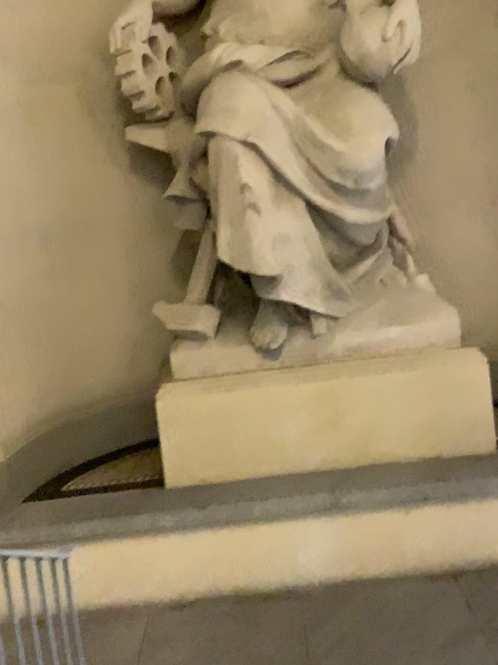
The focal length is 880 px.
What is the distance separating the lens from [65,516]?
13.3 ft

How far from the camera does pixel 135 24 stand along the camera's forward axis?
14.0ft

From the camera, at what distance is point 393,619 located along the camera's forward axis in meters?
3.77

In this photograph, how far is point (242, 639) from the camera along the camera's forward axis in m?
3.77

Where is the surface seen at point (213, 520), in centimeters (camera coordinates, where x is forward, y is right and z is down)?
(391, -16, 82)

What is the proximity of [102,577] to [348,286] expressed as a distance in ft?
5.90

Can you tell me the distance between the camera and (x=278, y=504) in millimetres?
3986

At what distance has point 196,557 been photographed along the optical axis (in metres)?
4.07

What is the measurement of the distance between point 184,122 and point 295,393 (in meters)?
1.48

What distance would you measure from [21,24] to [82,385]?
1963 mm

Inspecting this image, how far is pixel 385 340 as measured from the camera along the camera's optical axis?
4220 millimetres

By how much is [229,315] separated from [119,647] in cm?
159

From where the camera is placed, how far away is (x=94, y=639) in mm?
3850

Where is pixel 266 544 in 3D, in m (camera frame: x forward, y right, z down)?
(4.05, 0.08, 0.96)

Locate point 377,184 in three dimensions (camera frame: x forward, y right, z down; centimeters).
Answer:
(400, 59, -68)

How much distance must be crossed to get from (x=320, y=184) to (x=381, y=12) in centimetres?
81

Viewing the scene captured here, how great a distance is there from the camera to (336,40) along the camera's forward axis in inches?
161

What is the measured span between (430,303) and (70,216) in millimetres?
1989
